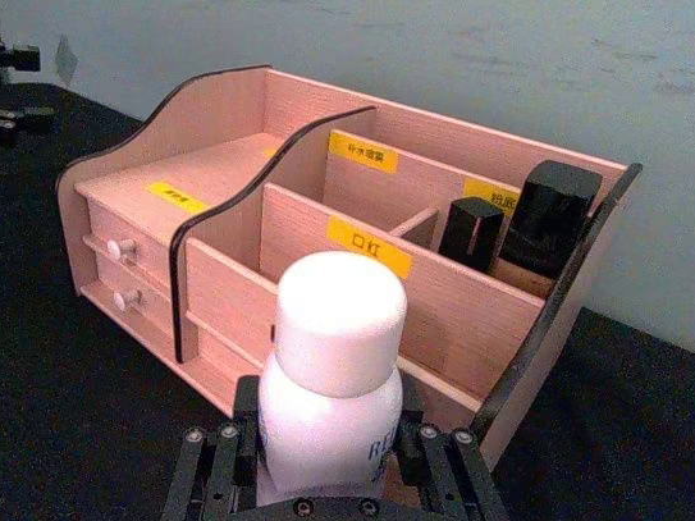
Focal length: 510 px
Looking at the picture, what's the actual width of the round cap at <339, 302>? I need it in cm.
3.1 cm.
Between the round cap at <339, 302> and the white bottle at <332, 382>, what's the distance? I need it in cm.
2.0 cm.
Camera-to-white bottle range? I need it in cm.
12.4 cm.
